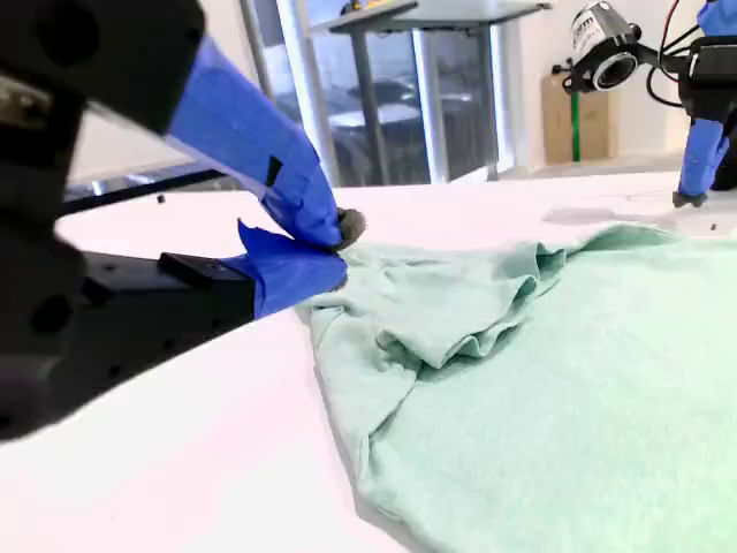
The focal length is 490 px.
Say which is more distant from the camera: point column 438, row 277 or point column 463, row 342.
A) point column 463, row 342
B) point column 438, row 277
B
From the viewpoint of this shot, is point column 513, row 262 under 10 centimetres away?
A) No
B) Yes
A
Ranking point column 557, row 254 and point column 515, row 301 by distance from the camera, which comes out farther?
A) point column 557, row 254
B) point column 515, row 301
A
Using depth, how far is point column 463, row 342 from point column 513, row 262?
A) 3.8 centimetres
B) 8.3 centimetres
B
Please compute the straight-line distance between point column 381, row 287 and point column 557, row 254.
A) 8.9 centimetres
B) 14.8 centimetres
A
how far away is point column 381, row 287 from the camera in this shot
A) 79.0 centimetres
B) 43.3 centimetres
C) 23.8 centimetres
C
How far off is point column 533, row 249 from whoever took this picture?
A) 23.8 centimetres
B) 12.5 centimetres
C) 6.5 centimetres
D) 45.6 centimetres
A
